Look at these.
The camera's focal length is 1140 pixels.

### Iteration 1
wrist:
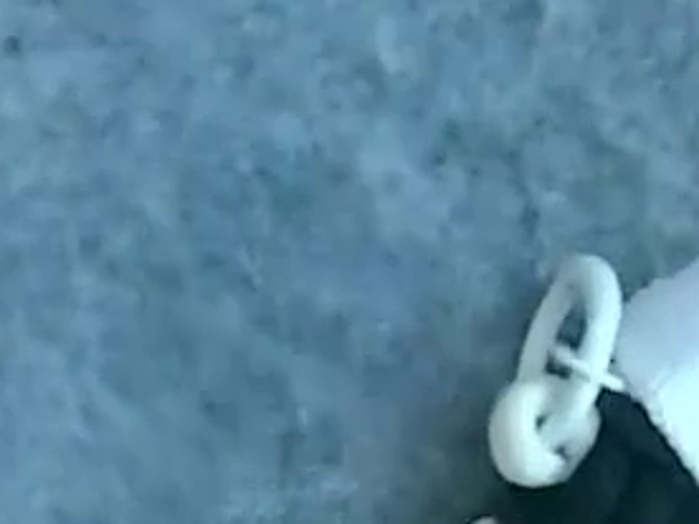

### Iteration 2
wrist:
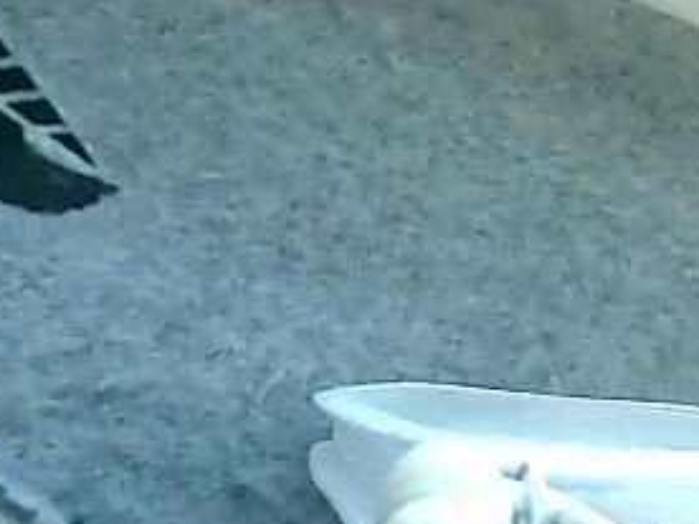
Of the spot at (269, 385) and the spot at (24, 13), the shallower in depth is the spot at (269, 385).
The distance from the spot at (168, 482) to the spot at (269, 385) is 4.3cm.
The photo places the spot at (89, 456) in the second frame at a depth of 31.2cm.
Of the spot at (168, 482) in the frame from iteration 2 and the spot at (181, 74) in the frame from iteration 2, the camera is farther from the spot at (181, 74) in the frame from iteration 2.
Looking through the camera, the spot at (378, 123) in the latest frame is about 42.6cm away.
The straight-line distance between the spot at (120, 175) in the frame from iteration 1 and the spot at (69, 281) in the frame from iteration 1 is 1.4cm.
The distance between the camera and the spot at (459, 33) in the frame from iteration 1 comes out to 13.7cm.
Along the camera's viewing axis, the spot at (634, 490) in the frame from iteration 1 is 11.9cm out.
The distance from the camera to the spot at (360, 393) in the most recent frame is 33.6cm.
